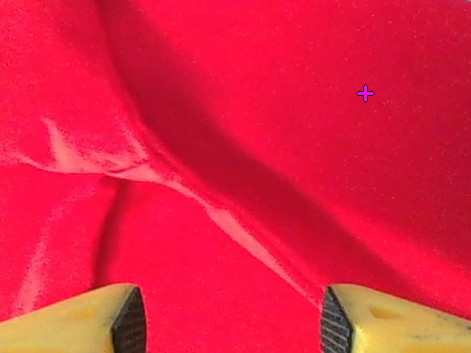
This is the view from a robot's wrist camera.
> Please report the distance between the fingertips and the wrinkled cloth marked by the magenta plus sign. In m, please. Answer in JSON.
{"value_m": 0.081}
